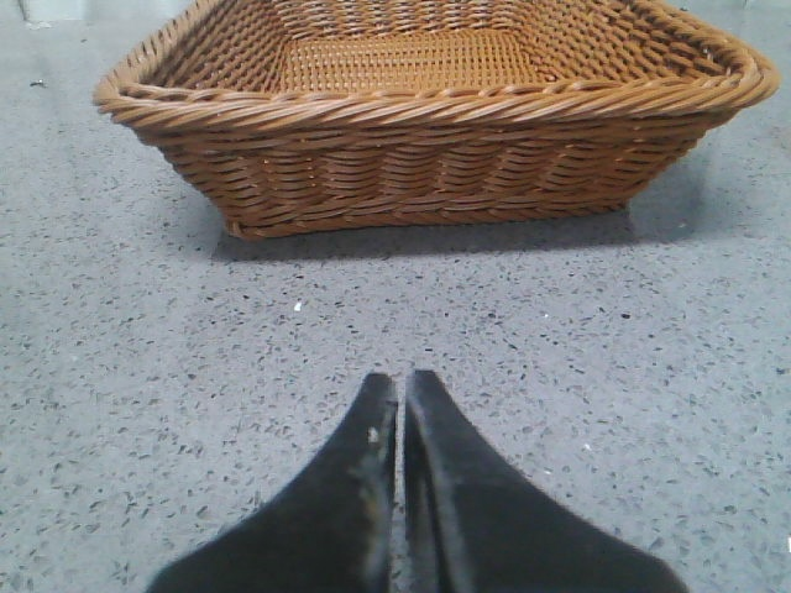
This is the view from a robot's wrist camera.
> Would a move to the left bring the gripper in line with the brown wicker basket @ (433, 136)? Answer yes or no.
No
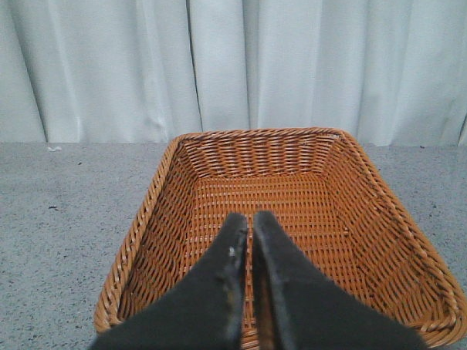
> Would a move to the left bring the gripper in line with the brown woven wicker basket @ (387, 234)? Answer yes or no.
No
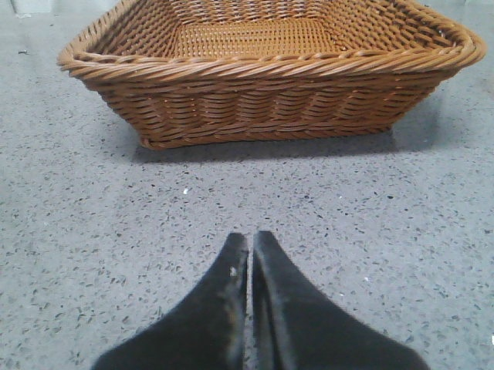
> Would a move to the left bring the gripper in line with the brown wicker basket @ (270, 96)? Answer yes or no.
No
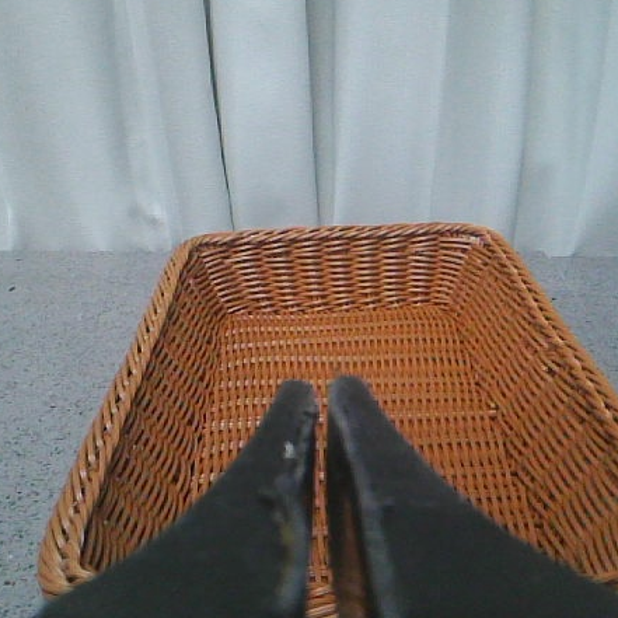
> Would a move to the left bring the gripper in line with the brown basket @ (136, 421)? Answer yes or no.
Yes
